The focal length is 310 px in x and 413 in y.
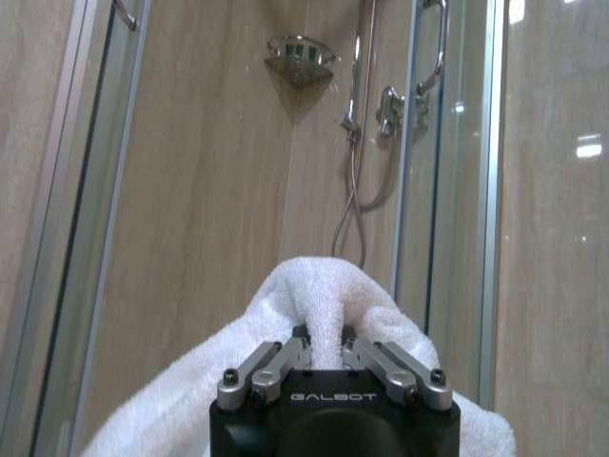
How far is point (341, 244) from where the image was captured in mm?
830

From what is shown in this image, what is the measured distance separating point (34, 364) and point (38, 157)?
27.7cm

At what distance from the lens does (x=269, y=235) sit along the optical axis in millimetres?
919

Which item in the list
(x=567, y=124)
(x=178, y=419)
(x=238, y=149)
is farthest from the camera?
(x=238, y=149)

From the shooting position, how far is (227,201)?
824 millimetres

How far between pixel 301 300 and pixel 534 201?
434 mm

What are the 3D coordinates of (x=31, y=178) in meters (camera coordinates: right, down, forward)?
(-0.503, -0.072, 0.551)

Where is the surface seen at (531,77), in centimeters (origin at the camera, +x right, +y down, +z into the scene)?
(34.6, -18.1, 48.1)

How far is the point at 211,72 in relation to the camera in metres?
0.79

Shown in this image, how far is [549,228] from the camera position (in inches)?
17.97

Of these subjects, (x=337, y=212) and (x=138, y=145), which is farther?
(x=337, y=212)

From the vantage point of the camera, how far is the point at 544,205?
460 mm

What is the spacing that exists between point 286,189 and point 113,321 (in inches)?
20.76

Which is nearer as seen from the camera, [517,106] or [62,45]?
[517,106]

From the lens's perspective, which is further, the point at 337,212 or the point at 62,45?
the point at 337,212

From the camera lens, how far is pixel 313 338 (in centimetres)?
19.4

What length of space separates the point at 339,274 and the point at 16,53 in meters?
0.69

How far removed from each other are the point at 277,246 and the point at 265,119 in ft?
0.93

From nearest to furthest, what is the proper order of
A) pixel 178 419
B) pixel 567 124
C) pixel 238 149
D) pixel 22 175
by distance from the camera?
pixel 178 419, pixel 567 124, pixel 22 175, pixel 238 149

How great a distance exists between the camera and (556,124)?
460 millimetres

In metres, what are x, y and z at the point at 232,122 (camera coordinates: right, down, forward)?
(-0.210, -0.224, 0.837)

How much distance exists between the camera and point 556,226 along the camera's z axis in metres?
0.45

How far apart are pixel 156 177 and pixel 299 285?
1.772 ft
